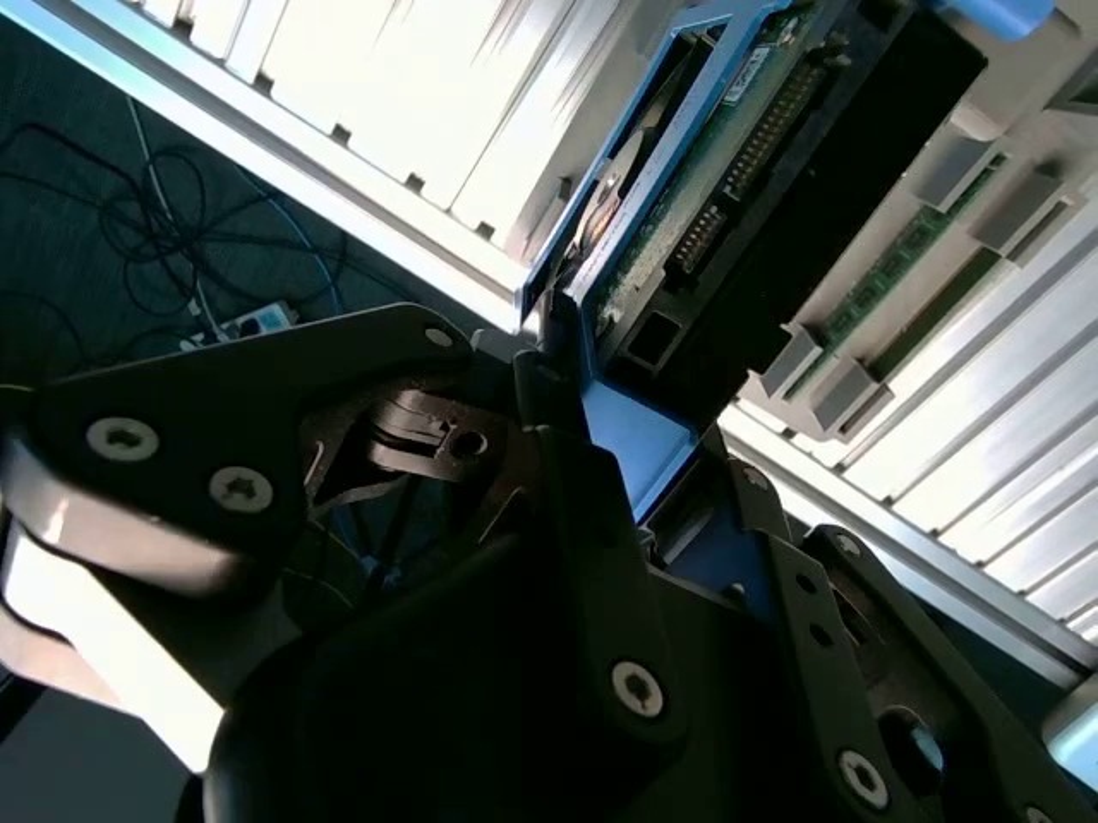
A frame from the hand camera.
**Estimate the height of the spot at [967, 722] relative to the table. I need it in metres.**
about 0.269 m

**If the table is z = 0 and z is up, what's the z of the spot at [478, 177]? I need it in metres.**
about 0.000 m

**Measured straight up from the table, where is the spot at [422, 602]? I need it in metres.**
about 0.278 m

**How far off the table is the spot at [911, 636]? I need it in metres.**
about 0.255 m

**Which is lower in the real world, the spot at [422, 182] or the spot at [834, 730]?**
the spot at [422, 182]

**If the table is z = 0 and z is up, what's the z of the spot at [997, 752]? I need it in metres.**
about 0.274 m

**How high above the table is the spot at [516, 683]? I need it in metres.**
about 0.285 m

